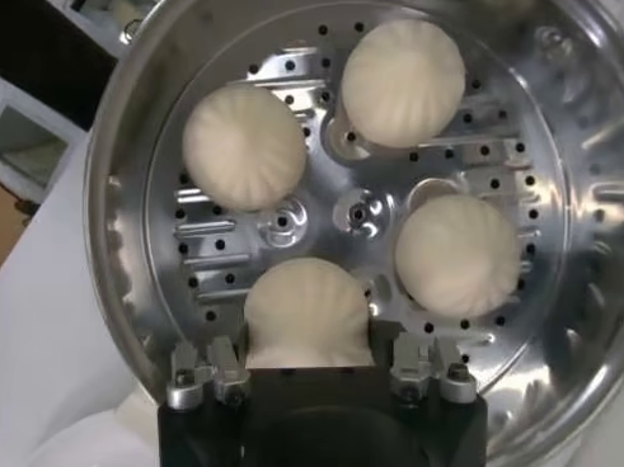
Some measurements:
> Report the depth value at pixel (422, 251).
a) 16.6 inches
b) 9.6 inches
b
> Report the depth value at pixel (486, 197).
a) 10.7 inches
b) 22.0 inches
a
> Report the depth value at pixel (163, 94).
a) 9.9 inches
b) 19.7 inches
a
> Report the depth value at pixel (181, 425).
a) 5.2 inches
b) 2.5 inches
a
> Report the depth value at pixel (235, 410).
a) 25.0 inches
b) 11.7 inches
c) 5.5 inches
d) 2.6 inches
c
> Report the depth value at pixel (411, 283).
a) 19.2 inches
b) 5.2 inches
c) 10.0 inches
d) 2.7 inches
c
